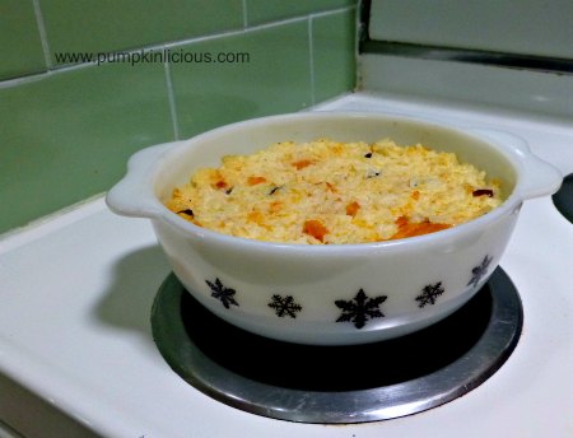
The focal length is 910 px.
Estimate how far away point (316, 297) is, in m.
0.496
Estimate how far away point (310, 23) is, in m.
0.940
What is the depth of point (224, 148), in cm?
68.0
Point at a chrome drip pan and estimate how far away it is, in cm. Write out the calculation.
Position in the image: (338, 367)
Opposite edges: (167, 362), (511, 352)
Span in the image = √((511 - 167)² + (362 - 352)²) = 344 px
True span ≈ 20.2 cm
Depth = focal length × true span / span in the image = 910 × 20.2 / 344 = 53.4 cm
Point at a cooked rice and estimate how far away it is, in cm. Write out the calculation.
Position in the image: (335, 192)
Opposite edges: (167, 203), (498, 187)
Span in the image = √((498 - 167)² + (203 - 187)²) = 331 px
True span ≈ 22.8 cm
Depth = focal length × true span / span in the image = 910 × 22.8 / 331 = 62.7 cm
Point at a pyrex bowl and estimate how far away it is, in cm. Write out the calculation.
Position in the image: (332, 269)
Opposite edges: (111, 208), (558, 185)
Span in the image = √((558 - 111)² + (208 - 185)²) = 448 px
True span ≈ 25.1 cm
Depth = focal length × true span / span in the image = 910 × 25.1 / 448 = 51.0 cm
